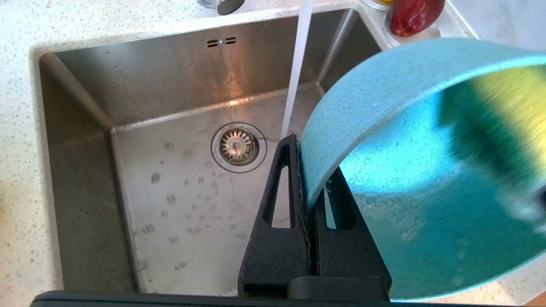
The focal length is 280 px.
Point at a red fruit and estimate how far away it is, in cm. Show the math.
Pixel: (413, 15)
Endpoints: (390, 18), (437, 18)
Size in the image = 437 − 390 = 47 px
True size ≈ 7.3 cm
Depth = focal length × true size / size in the image = 280 × 7.3 / 47 = 43.5 cm
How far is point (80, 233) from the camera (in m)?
0.33
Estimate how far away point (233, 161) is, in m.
0.60
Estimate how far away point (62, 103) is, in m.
0.38
